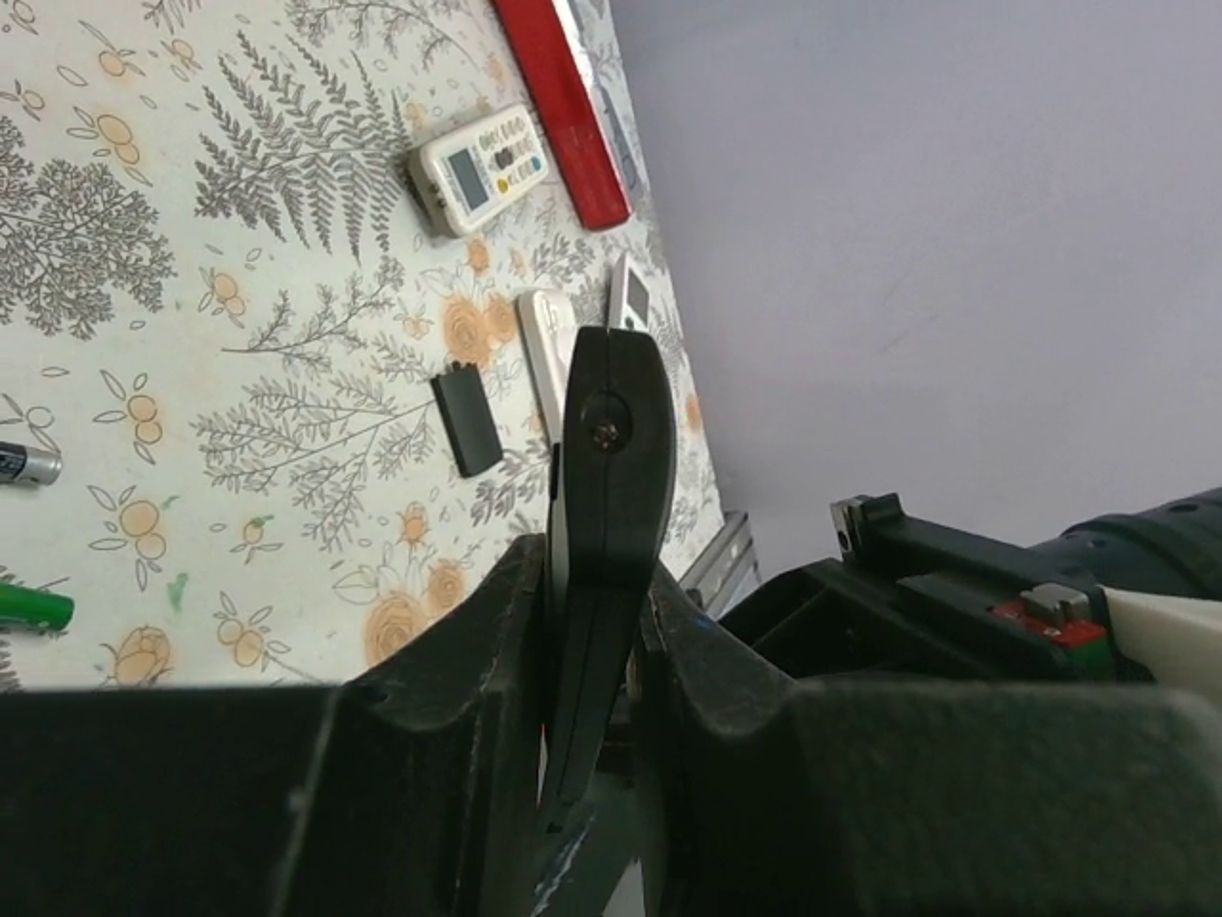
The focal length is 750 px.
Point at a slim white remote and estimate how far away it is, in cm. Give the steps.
Pixel: (478, 170)
Endpoints: (462, 129), (499, 212)
Size in the image = √((499 - 462)² + (212 - 129)²) = 91 px
Physical size ≈ 4.7 cm
Distance from the camera = focal length · physical size / size in the image = 750 · 4.7 / 91 = 38.7 cm
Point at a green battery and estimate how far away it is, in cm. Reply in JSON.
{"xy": [31, 612], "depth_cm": 20.1}
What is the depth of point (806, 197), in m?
0.719
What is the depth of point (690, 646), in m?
0.090
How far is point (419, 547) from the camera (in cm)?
35.8
